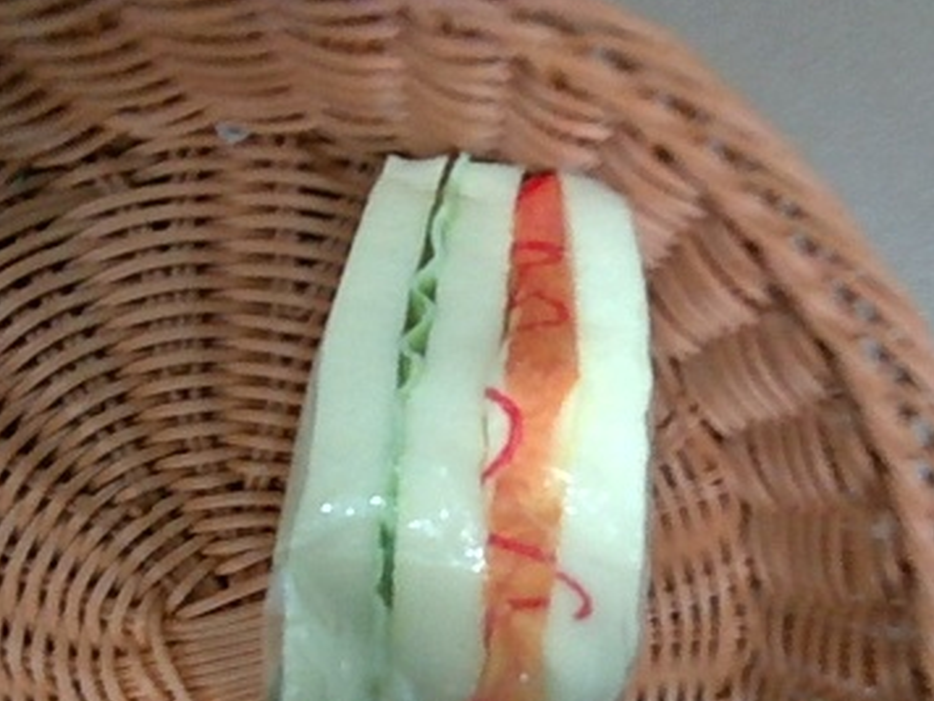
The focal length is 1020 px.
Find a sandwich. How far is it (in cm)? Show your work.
Pixel: (470, 494)
Edge pixels: (275, 569), (647, 586)
Apparent span = √((647 − 275)² + (586 − 569)²) = 372 px
Actual span ≈ 4.7 cm
Depth = focal length × actual span ÷ apparent span = 1020 × 4.7 ÷ 372 = 12.9 cm
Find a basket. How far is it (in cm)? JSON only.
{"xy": [11, 387], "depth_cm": 20.7}
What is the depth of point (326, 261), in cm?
20.6
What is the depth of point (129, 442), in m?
0.211
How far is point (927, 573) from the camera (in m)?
0.178
